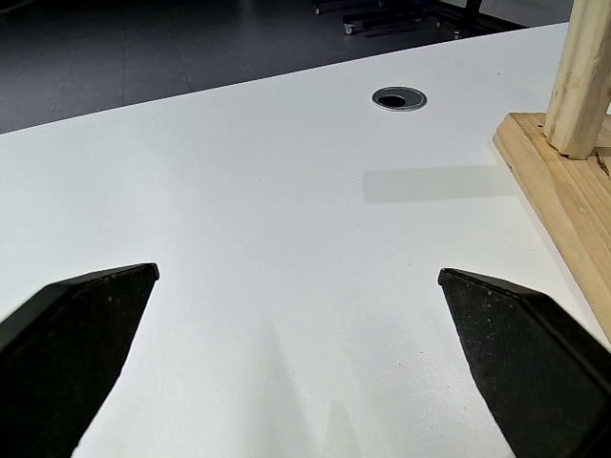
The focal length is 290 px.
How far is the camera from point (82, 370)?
0.211 feet

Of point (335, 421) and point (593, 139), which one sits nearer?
point (335, 421)

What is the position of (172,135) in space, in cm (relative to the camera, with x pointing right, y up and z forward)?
(-13.8, 11.8, 30.1)

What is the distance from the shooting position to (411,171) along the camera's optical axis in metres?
0.246

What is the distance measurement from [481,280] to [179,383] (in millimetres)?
144

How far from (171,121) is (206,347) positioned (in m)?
0.270

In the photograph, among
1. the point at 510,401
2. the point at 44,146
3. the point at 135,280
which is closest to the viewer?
the point at 510,401

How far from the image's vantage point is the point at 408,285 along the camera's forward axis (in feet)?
0.572

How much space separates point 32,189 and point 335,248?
275mm

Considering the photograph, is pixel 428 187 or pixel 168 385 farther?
pixel 428 187

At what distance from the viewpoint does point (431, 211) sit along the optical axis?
0.215 meters

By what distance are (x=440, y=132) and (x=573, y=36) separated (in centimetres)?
11.2

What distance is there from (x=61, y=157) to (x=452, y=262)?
1.187 ft

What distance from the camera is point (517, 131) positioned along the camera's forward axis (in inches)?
9.27

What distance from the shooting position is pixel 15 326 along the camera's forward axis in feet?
0.174

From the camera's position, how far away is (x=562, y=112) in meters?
0.201

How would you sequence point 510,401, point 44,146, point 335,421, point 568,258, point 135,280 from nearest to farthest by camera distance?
1. point 510,401
2. point 135,280
3. point 335,421
4. point 568,258
5. point 44,146

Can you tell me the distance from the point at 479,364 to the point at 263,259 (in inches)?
5.59

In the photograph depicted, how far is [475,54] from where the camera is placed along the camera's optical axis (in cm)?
39.8

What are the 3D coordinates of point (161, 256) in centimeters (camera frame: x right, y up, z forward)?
(-10.0, -0.4, 20.1)

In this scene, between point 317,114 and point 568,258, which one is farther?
point 317,114

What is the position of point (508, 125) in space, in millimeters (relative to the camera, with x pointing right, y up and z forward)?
(172, 105, 246)

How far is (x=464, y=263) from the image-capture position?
0.182 metres
